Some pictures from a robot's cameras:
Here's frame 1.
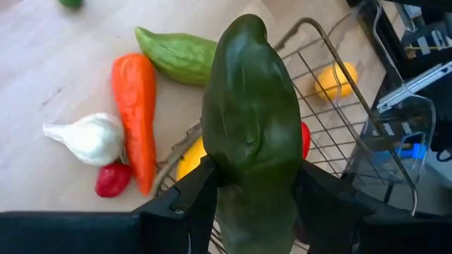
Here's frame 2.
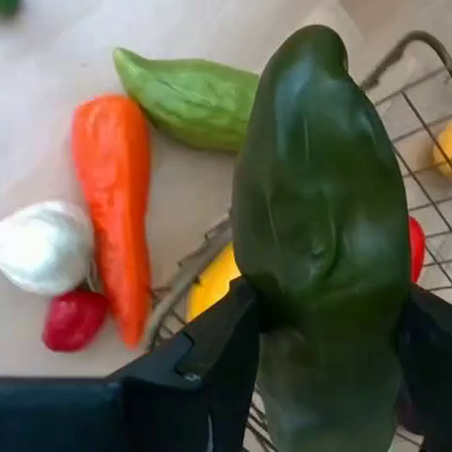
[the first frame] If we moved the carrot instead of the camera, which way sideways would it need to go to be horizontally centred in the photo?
right
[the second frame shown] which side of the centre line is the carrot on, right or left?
left
